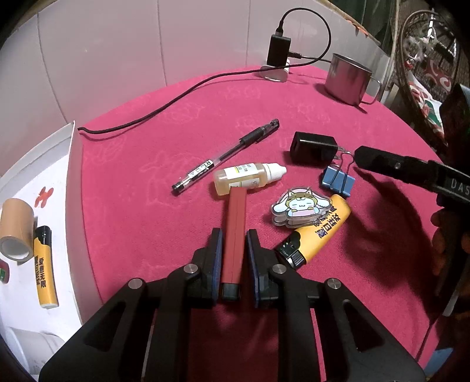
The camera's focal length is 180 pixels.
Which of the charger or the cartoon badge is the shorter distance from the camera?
cartoon badge
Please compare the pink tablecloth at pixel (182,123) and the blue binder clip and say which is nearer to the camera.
blue binder clip
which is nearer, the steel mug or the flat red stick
flat red stick
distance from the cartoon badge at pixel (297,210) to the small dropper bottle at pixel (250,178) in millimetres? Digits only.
43
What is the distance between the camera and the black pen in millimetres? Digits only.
167
